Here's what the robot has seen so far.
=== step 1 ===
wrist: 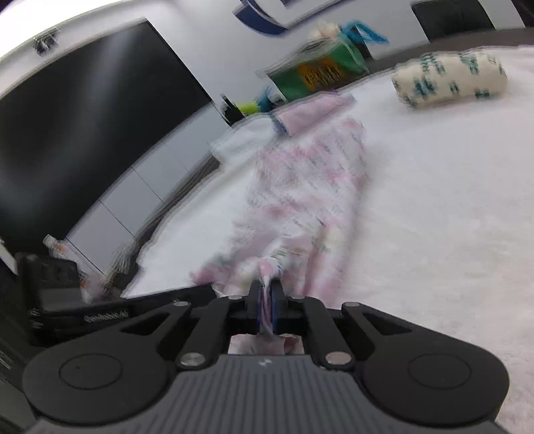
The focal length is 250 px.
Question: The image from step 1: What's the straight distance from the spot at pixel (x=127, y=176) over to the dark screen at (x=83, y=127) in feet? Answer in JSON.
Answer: {"value_ft": 1.9}

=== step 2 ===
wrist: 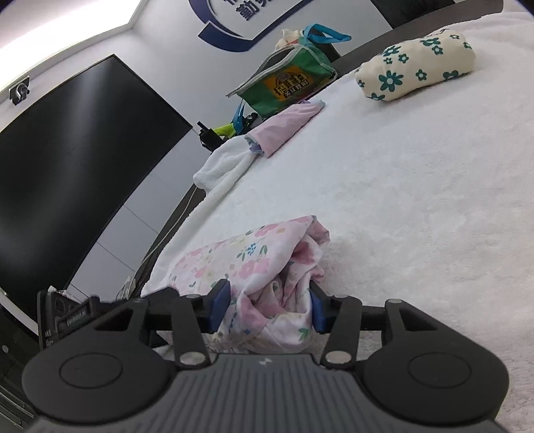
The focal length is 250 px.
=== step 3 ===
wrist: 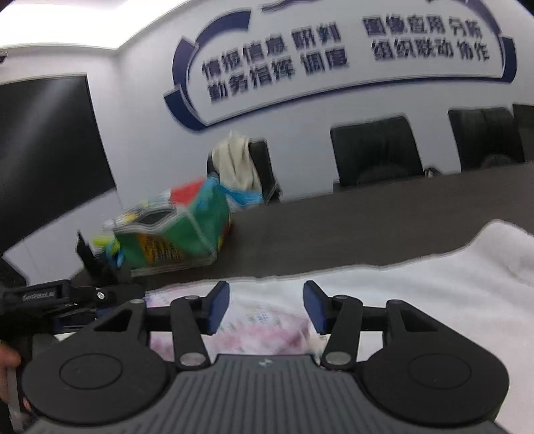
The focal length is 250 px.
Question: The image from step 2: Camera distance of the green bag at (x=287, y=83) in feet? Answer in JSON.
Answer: {"value_ft": 2.0}

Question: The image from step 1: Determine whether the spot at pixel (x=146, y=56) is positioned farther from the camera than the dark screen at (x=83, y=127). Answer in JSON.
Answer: {"value": true}

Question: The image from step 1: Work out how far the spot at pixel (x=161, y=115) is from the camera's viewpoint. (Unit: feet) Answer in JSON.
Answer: {"value_ft": 6.4}

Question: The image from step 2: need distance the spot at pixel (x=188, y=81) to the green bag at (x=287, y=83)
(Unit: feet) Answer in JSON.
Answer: {"value_ft": 8.2}

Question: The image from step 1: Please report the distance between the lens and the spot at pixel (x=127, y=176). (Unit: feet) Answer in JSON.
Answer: {"value_ft": 5.9}

